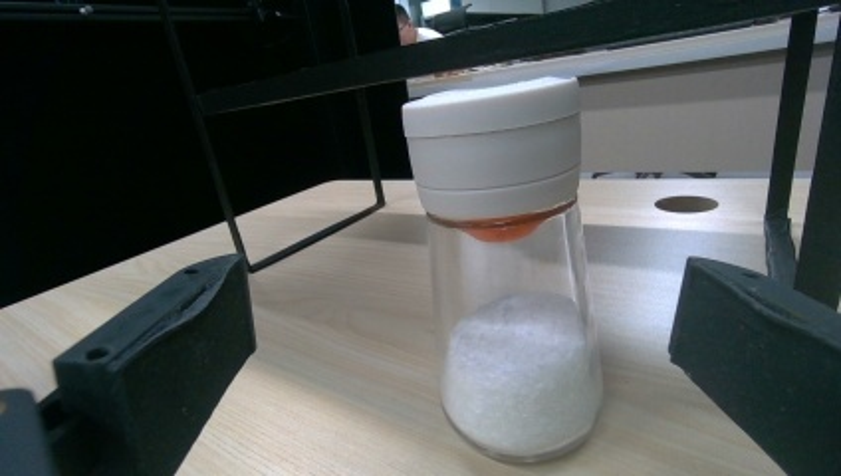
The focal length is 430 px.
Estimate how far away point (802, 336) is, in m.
0.061
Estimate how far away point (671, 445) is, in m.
0.163
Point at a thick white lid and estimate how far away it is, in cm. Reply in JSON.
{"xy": [465, 112], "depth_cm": 11.8}
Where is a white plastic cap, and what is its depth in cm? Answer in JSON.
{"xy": [492, 135], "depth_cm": 11.9}
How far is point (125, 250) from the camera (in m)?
1.178
